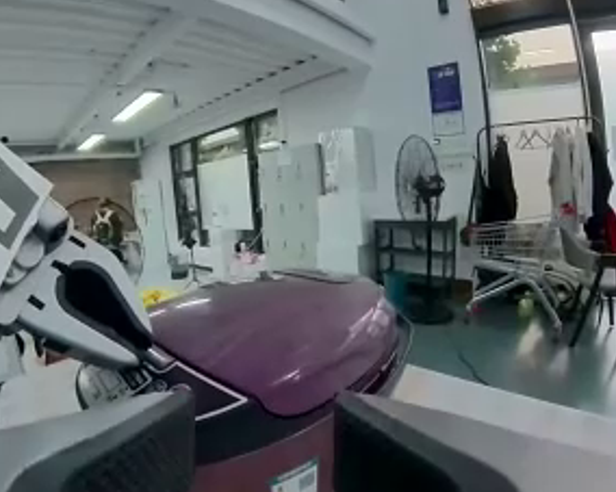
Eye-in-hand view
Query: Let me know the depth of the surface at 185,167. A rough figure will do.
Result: 553cm
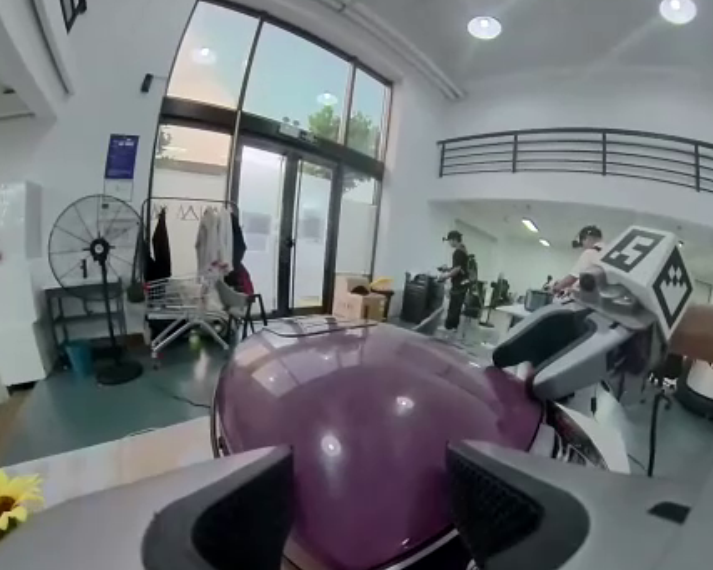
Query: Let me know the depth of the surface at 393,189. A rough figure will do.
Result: 460cm
